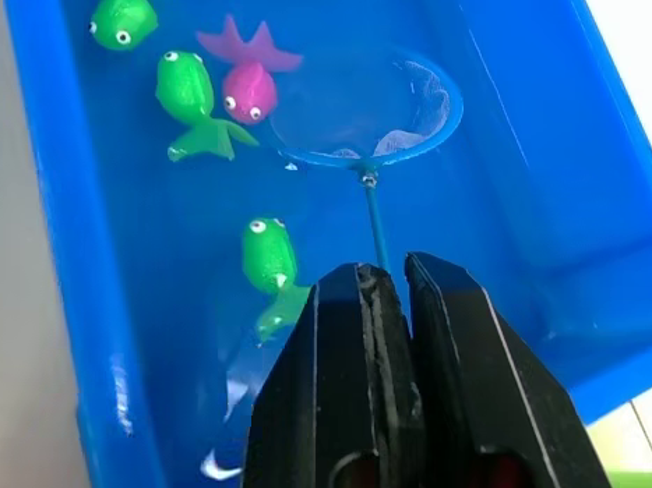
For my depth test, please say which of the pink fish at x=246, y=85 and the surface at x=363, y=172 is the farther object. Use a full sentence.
Out of the pink fish at x=246, y=85 and the surface at x=363, y=172, the one further from the camera is the pink fish at x=246, y=85.
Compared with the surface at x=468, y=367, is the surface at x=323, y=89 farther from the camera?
yes
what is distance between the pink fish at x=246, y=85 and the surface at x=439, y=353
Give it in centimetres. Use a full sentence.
Measured point to point, the pink fish at x=246, y=85 and the surface at x=439, y=353 are 13.8 centimetres apart.
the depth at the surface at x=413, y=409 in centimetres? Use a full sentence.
By my estimate, the surface at x=413, y=409 is 6.2 centimetres from the camera.
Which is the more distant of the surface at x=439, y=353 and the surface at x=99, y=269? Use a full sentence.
Of the surface at x=439, y=353 and the surface at x=99, y=269, the camera is farther from the surface at x=99, y=269.
